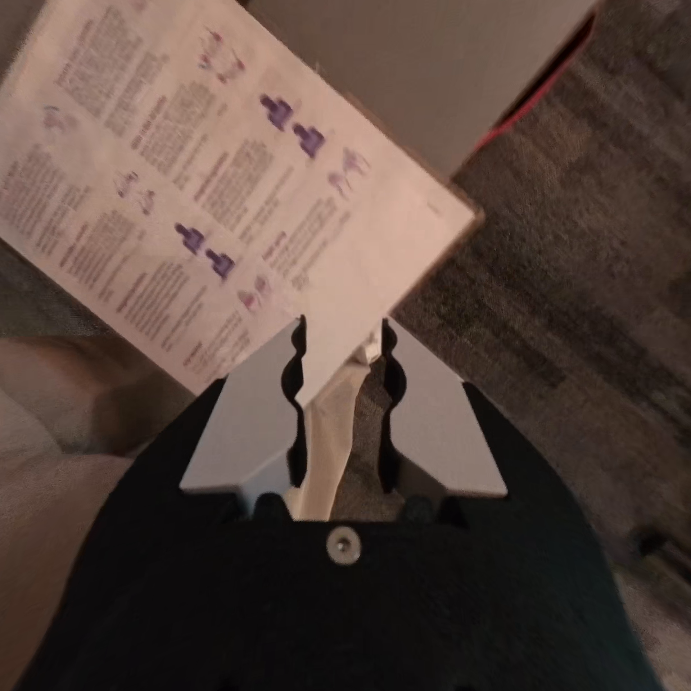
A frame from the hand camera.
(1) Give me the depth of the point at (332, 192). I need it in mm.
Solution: 186
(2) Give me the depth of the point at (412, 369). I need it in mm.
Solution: 98
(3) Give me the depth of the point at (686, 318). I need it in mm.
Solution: 812
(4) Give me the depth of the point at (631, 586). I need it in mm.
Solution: 959
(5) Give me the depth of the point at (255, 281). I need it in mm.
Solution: 199
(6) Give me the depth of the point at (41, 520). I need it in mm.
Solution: 157
